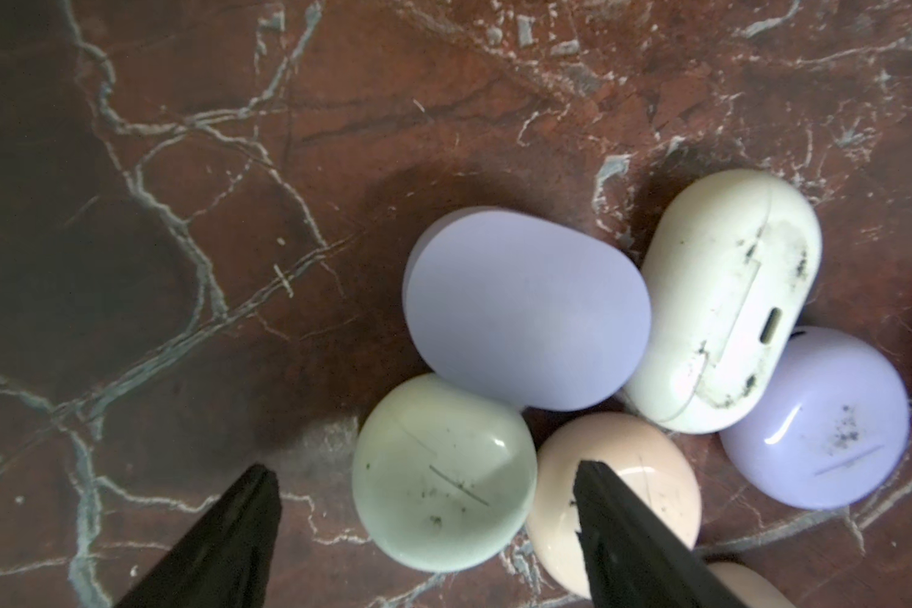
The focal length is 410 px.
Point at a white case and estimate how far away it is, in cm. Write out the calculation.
Location: (729, 268)
Endpoints: (665, 426), (768, 174)
Size in pixels = sqrt((768 - 665)**2 + (426 - 174)**2) = 272 px
Actual size ~ 6.5 cm
Distance = focal length * actual size / size in pixels = 410 * 6.5 / 272 = 9.8 cm
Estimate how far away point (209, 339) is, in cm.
11.2
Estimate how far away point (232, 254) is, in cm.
10.9
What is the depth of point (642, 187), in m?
0.118
